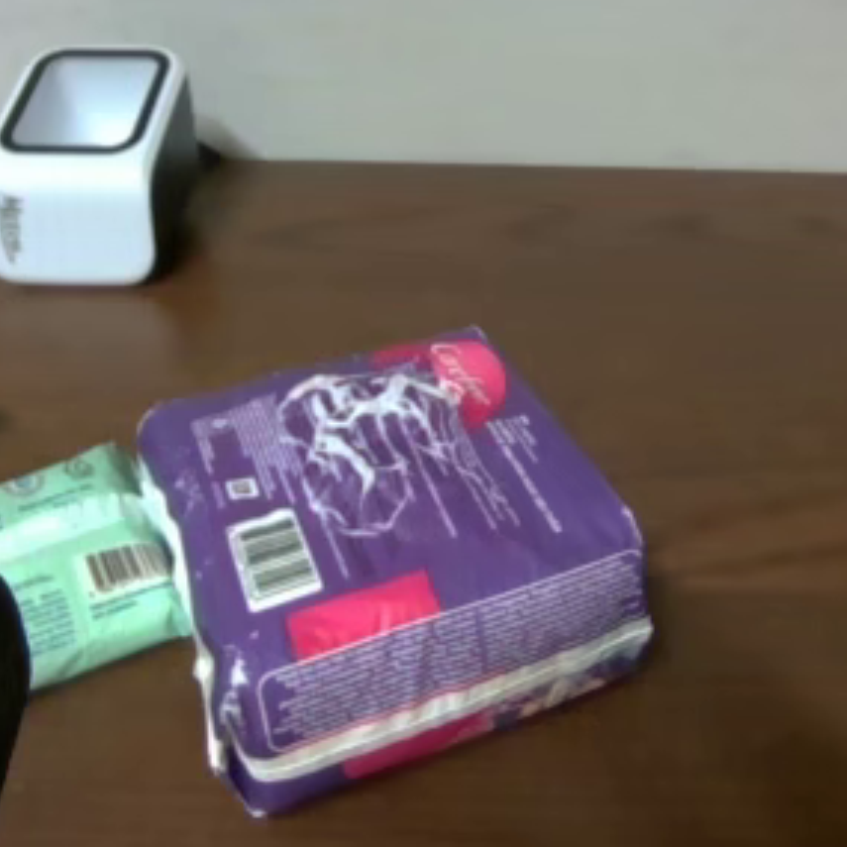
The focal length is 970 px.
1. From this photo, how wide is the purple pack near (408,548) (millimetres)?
117
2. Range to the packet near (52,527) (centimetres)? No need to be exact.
29
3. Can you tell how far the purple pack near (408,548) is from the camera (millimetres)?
254
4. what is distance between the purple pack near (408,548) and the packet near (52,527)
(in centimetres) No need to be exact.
12
